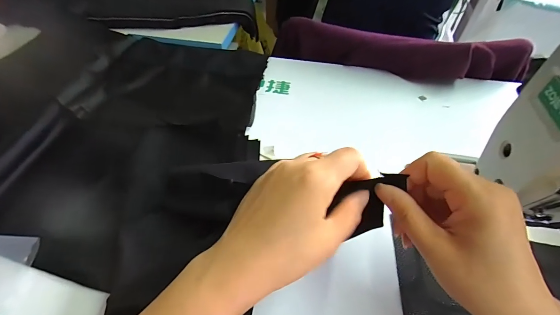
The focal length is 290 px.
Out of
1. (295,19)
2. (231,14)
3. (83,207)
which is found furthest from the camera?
(231,14)

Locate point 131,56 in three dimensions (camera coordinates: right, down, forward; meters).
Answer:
(-0.280, -0.191, 0.540)

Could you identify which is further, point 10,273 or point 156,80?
point 156,80

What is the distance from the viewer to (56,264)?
0.30 meters

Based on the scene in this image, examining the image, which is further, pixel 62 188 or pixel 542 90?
pixel 62 188

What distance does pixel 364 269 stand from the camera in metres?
0.30

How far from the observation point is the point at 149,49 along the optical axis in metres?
0.56

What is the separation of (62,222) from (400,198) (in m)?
0.35

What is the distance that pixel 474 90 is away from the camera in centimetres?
54.3

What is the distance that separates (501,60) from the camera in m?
0.51

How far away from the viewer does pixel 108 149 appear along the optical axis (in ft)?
1.27

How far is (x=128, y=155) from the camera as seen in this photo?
379mm

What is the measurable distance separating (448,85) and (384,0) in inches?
11.55

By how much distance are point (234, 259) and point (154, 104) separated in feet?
1.21

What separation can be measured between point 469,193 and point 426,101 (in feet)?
1.21

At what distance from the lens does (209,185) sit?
31.7 cm

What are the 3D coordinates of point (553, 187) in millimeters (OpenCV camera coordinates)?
(193, 21, 203)

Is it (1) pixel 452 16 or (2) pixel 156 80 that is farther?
(1) pixel 452 16

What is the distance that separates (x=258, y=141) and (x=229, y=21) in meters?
0.37

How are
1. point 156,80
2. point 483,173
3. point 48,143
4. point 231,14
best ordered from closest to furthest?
point 483,173, point 48,143, point 156,80, point 231,14

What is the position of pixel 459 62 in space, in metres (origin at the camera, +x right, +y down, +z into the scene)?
(0.312, -0.165, 0.500)

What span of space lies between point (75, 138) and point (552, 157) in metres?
0.52

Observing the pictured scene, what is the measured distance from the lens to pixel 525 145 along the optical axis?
225 mm
